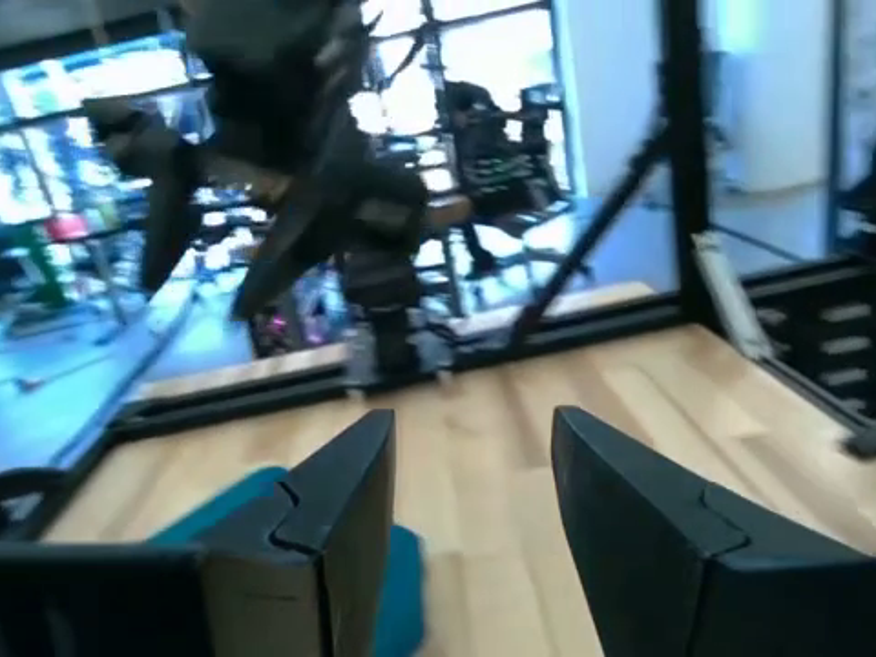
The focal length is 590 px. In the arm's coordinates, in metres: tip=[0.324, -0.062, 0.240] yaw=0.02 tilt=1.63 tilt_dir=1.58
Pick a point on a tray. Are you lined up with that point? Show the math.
Tray: pixel (404, 604)
Where the gripper would land, going straight down: below the picture
Gap right in the picture ~ -0.057 m
Gap up in the picture ~ 0.178 m
Picture right, in the arm's axes = (cos(yaw), sin(yaw)) = (cos(0.02), sin(0.02)) = (1.000, 0.020)
Picture up, in the arm's axes = (-sin(yaw), cos(yaw)) = (-0.020, 1.000)
Move = gap right * picture right + gap up * picture up = -0.057 * (1.000, 0.020) + 0.178 * (-0.020, 1.000) = (-0.061, 0.177) m
New position = tip + move = (0.324, -0.062) + (-0.061, 0.177) = (0.263, 0.115) m
Length of the move = sqrt((-0.061)**2 + 0.177**2) = 0.187 m
Lined up (within 0.02 m)? 0.187 >= 0.02, so no
